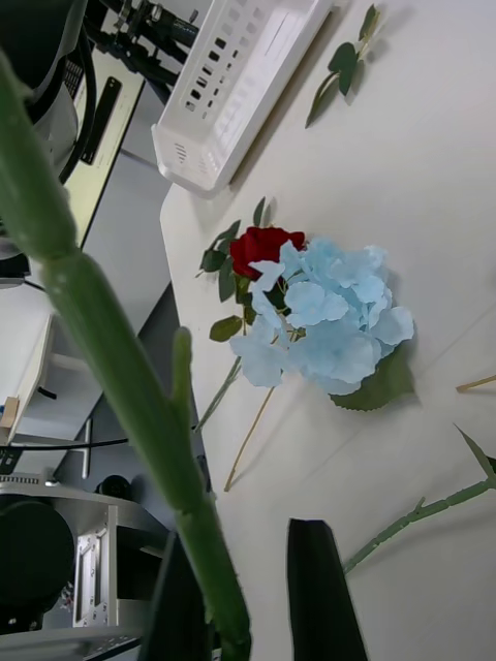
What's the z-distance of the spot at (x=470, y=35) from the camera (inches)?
14.2 inches
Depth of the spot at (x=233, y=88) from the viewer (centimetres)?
81.7 centimetres
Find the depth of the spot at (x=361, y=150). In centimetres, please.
44.4 centimetres
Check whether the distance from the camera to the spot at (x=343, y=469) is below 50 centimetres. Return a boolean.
true
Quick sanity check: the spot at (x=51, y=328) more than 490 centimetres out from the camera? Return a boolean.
false
